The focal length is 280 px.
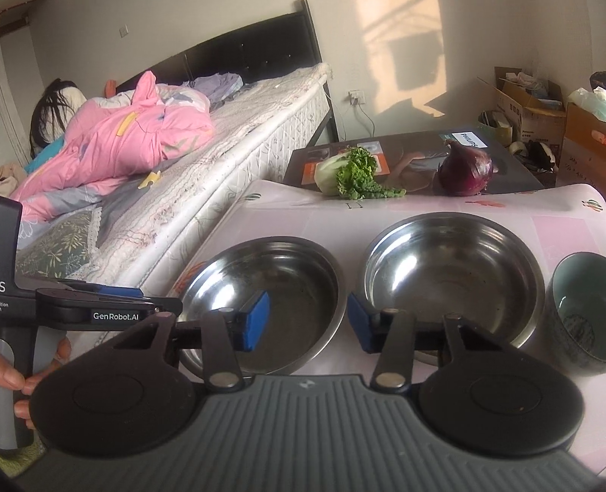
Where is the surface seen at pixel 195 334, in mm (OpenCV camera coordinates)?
(-36, 33, 82)

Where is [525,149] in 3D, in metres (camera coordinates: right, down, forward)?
(1.080, -0.404, 1.058)

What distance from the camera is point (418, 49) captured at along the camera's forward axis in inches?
50.85

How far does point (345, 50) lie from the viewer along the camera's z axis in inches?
55.33

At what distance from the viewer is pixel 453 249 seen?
0.264 metres

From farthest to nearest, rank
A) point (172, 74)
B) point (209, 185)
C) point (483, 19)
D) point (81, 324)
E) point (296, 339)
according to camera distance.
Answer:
point (172, 74) → point (483, 19) → point (209, 185) → point (296, 339) → point (81, 324)

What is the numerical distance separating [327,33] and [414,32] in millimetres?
501

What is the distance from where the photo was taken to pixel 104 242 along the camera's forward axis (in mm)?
407

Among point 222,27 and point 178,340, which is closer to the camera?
point 178,340

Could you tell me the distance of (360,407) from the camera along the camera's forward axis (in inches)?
1.88

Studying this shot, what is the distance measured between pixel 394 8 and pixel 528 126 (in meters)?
0.958

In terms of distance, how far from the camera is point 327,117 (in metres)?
1.534

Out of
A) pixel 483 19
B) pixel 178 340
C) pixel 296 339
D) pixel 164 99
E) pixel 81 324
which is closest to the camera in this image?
pixel 178 340

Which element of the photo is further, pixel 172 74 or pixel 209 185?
pixel 172 74

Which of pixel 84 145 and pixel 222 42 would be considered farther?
pixel 222 42

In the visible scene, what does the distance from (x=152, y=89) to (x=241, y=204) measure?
60.9 centimetres

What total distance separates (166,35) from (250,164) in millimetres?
1665

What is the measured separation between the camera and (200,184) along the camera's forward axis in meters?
0.534

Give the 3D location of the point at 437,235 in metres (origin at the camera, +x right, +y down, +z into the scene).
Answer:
(0.133, 0.006, 0.270)

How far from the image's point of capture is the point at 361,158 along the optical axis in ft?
1.570

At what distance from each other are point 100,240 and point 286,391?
1.732 feet

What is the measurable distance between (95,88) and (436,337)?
3.013m

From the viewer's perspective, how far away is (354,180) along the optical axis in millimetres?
456
